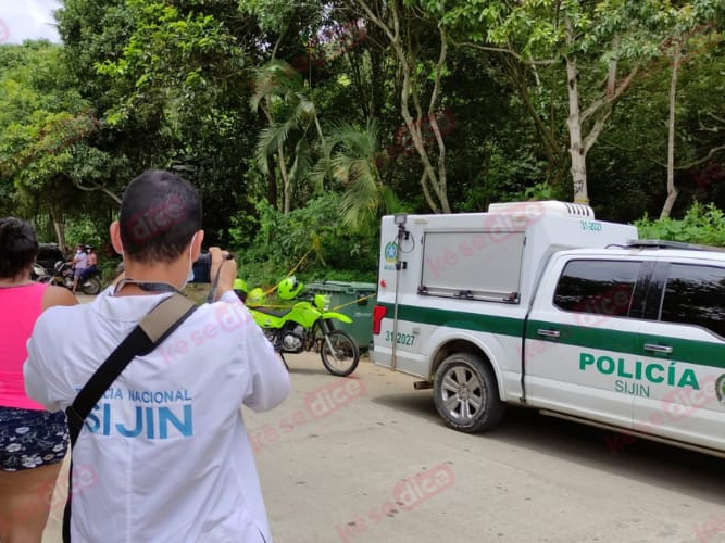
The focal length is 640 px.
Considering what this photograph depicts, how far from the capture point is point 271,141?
540 inches

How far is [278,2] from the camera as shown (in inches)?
475

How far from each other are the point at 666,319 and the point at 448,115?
9.84 metres

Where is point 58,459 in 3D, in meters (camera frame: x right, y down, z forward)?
(-1.26, 0.78, 2.58)

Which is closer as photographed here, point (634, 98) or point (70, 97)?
point (634, 98)

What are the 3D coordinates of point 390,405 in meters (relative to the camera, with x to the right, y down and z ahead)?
(0.33, 1.57, 7.48)

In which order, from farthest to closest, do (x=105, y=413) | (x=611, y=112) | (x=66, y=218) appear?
1. (x=66, y=218)
2. (x=611, y=112)
3. (x=105, y=413)

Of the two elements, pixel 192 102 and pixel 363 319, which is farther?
pixel 192 102

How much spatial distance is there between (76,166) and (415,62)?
35.4 feet

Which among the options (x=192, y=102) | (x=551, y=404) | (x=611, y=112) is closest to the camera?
(x=551, y=404)

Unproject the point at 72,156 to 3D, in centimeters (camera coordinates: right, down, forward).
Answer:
(-829, -328, 1784)

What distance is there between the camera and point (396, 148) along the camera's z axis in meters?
13.9

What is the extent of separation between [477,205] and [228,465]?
12.2 metres

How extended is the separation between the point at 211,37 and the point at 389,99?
4314 millimetres

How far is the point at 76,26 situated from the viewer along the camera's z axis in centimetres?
1825

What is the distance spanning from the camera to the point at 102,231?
24.7 metres

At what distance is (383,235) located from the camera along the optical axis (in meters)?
7.63

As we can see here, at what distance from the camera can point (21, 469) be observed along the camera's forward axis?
2.46 m

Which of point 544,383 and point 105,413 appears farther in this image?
point 544,383

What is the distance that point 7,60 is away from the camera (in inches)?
1053

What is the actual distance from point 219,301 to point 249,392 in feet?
0.80

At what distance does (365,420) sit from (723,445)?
10.8 feet

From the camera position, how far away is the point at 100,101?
1876 centimetres
